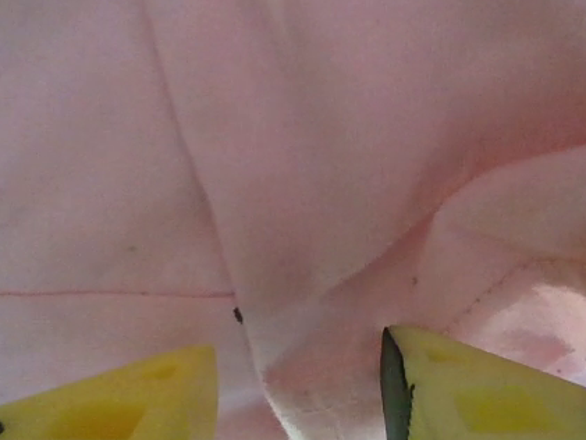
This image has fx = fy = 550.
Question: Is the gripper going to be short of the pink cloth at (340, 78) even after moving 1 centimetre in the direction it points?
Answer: yes

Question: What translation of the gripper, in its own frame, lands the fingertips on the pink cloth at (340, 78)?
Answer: 0.7 cm right, then 4.2 cm up, then 2.2 cm forward

